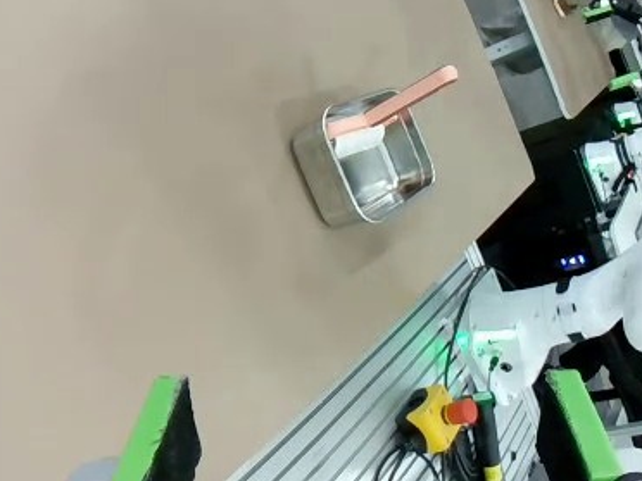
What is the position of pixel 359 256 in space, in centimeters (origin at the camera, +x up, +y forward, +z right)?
(-1.7, 68.6, 4.2)

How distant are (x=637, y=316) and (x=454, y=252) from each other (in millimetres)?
327

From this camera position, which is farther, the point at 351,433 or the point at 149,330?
the point at 351,433

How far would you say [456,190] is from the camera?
893 mm

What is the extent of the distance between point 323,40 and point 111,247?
0.403 m

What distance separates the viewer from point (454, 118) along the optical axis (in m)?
0.954

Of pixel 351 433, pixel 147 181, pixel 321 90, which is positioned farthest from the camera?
pixel 351 433

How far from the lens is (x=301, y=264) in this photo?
2.007ft

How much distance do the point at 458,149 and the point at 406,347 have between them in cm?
32.1

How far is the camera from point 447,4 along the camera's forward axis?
105.6cm

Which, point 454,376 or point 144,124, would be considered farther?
point 454,376

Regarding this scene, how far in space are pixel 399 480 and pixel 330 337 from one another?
37.8 centimetres

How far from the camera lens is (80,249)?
1.431 ft

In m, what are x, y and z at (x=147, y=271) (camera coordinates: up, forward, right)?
(-0.025, 0.477, -0.136)

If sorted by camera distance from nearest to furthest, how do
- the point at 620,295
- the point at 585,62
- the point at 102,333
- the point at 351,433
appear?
the point at 102,333 → the point at 351,433 → the point at 620,295 → the point at 585,62

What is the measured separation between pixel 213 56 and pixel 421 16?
0.499m

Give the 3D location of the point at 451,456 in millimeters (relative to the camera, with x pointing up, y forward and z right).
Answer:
(-360, 985, 212)

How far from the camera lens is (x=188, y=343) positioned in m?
0.490

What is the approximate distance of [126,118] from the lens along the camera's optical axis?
1.619 feet

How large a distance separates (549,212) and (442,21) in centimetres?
136.9

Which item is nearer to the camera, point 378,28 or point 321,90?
point 321,90

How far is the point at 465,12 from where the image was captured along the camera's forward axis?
1.113m

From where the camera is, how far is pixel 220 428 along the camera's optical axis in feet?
1.607
